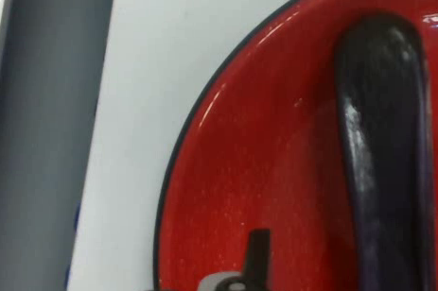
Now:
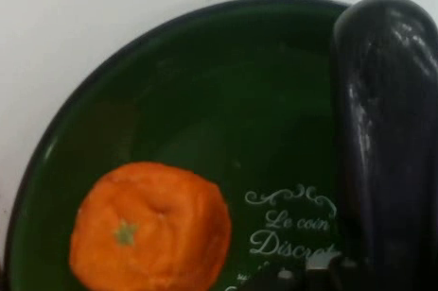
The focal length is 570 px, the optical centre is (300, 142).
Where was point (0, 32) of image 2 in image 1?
out of view
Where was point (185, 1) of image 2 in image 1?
out of view
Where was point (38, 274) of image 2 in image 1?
out of view
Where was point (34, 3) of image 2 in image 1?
out of view
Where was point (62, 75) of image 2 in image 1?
out of view
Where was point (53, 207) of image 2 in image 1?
out of view
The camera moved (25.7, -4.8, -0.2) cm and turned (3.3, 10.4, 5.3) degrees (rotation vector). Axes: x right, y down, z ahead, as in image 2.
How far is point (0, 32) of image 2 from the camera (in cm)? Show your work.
Same point in image 1: out of view, so can't triangulate
Depth by eye ≈ 26.4 cm
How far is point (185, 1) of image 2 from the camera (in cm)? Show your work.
Same point in image 1: out of view, so can't triangulate
Depth by eye ≈ 26.5 cm
